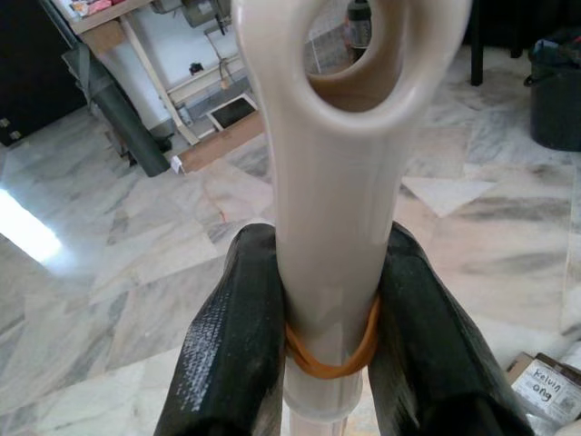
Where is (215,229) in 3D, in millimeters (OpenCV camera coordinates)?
(-284, 45, 1322)

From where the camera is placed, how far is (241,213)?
1341 mm

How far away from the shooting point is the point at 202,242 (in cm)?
129.5

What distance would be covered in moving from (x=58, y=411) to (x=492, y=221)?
1.271 metres

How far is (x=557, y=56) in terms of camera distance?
3.285 ft

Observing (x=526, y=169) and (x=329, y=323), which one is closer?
(x=329, y=323)

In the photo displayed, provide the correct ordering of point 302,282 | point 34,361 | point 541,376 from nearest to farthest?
point 302,282, point 541,376, point 34,361

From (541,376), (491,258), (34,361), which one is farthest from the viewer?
(34,361)

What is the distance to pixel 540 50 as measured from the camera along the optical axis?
1.050m

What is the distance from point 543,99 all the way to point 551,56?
0.111 m

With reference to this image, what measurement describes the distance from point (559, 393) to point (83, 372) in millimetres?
1153

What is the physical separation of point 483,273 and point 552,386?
28.6 cm

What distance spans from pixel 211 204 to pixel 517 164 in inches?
41.56

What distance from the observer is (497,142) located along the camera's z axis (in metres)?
1.210

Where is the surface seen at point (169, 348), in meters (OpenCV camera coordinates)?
(-0.349, 0.365, 1.019)

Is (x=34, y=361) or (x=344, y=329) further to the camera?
(x=34, y=361)

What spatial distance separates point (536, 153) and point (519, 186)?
161mm

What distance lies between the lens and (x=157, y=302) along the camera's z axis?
1156 mm

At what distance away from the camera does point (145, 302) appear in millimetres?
1168

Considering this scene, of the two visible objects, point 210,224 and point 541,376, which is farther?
point 210,224

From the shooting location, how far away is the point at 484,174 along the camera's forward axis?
1.122m

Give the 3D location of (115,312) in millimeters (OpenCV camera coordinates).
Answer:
(-576, 309, 1180)

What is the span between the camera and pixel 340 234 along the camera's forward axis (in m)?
0.059
